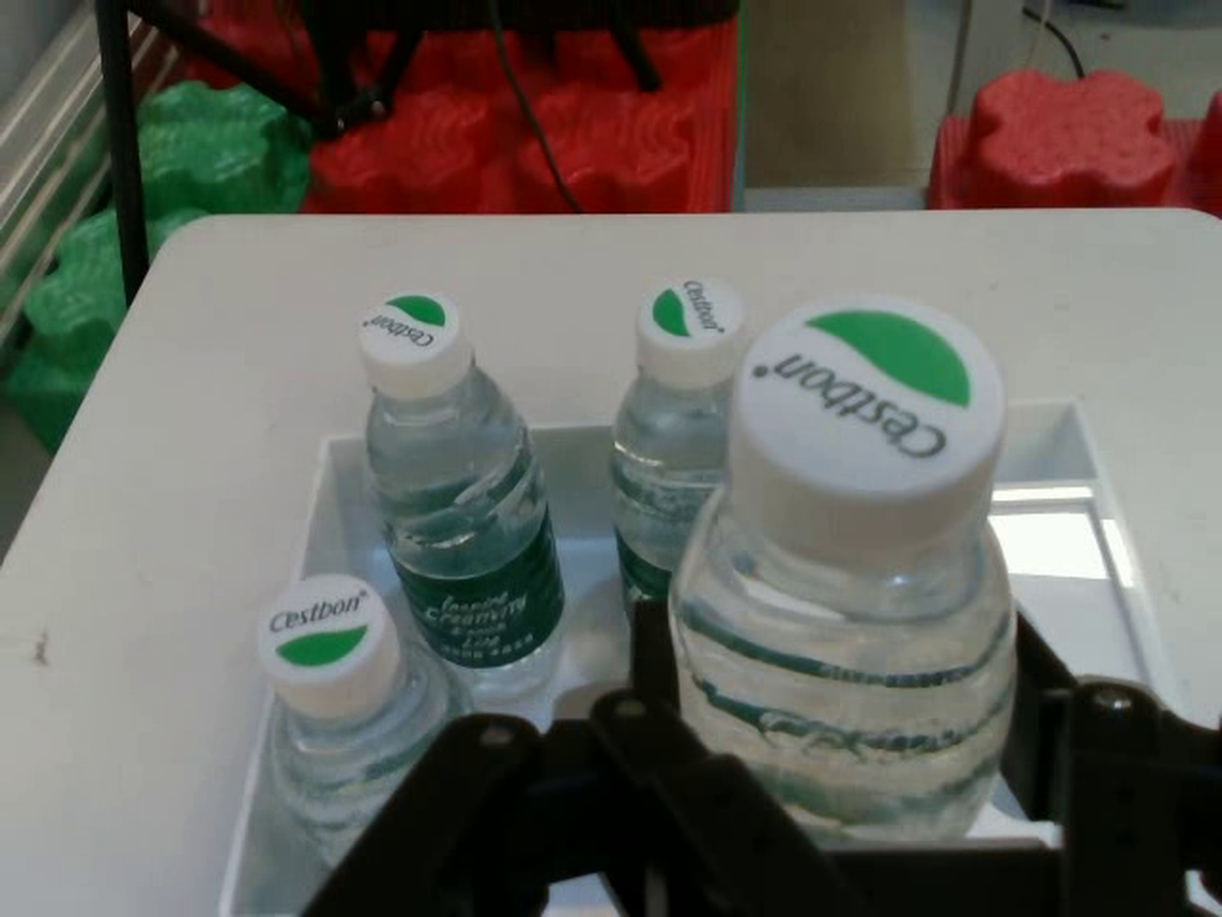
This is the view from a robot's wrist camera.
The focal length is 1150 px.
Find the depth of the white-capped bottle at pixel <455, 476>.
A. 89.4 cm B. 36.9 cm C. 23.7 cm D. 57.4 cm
B. 36.9 cm
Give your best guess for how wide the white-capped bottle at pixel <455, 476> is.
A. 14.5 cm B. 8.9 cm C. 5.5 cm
C. 5.5 cm
